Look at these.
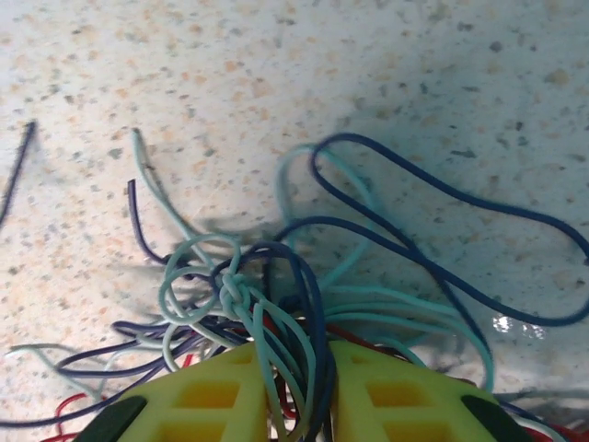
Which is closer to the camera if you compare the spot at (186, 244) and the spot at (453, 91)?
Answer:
the spot at (453, 91)
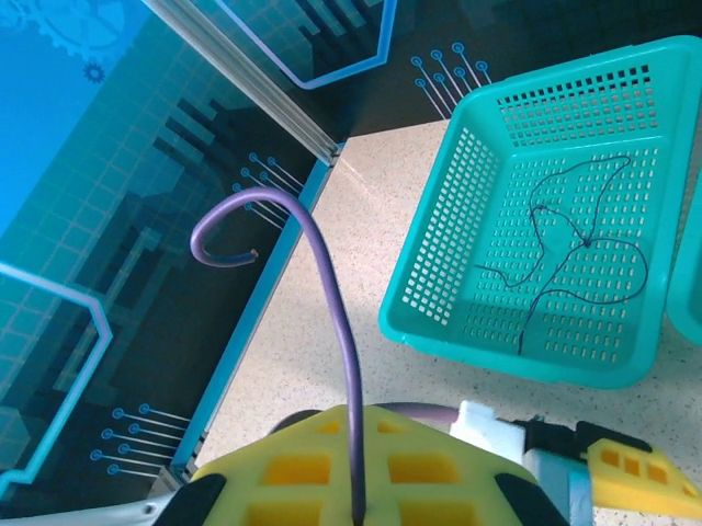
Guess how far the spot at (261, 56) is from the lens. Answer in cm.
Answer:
78.5 cm
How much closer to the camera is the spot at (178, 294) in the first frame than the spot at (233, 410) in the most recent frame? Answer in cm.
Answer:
62.9 cm
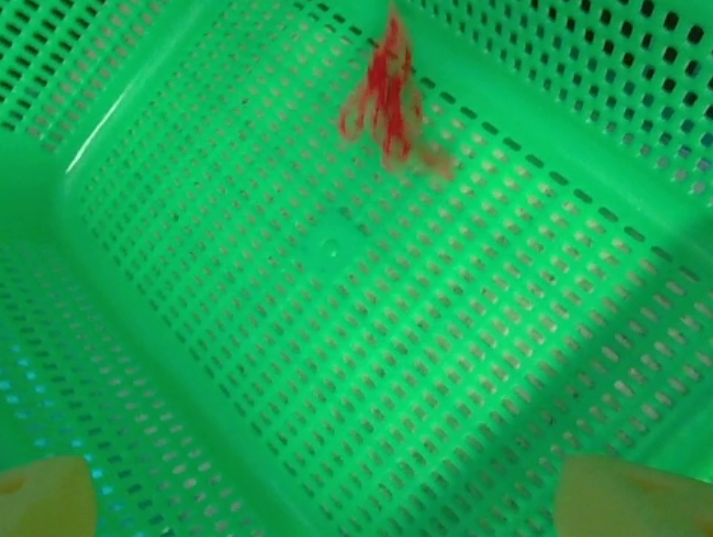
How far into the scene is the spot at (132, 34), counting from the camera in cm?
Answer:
29.9 cm
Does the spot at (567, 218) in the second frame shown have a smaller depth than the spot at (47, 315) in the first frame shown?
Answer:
nope
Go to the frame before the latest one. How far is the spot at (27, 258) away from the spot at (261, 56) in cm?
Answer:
51.4 cm
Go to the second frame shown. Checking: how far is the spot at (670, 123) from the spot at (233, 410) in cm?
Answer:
74.0 cm
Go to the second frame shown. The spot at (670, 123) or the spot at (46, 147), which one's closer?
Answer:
the spot at (670, 123)
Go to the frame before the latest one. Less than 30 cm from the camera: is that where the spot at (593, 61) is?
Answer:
nope
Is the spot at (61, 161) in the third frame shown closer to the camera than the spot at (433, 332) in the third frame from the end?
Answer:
nope
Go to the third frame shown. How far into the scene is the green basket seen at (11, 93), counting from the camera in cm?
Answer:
27.7 cm
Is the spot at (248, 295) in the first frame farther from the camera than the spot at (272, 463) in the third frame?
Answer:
nope
